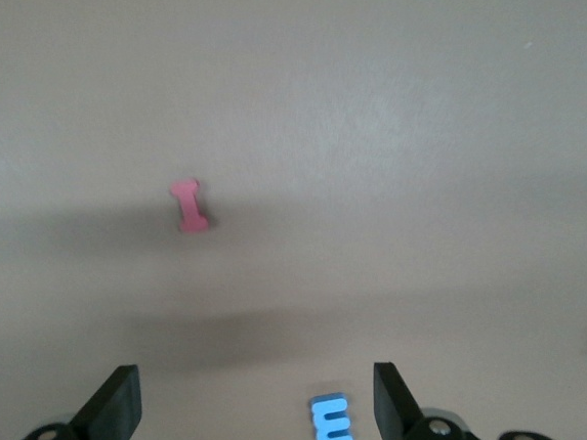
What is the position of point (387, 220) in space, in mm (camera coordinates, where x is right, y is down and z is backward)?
(62, 0, -263)

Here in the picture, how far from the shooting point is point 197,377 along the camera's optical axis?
26.6 cm

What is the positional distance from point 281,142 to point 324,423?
192 millimetres

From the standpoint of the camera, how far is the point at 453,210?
26.5 centimetres

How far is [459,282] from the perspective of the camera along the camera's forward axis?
0.27 metres

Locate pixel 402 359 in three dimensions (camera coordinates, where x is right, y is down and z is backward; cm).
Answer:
(7.6, 9.8, -27.6)

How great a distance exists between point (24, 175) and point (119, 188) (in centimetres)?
5.9

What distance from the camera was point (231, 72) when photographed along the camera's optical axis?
243 millimetres

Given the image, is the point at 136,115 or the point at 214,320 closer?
the point at 136,115

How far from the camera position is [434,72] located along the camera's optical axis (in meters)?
0.25

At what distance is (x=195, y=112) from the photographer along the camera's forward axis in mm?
244

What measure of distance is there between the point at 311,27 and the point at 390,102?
6.8cm

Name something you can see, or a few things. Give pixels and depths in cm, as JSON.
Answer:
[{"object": "flat blue letter", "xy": [332, 423], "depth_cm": 27.0}]

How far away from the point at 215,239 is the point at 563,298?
0.24m

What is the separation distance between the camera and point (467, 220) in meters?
0.27

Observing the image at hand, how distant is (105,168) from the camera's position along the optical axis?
0.800 ft

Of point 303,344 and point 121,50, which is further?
point 303,344

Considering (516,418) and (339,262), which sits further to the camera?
(516,418)
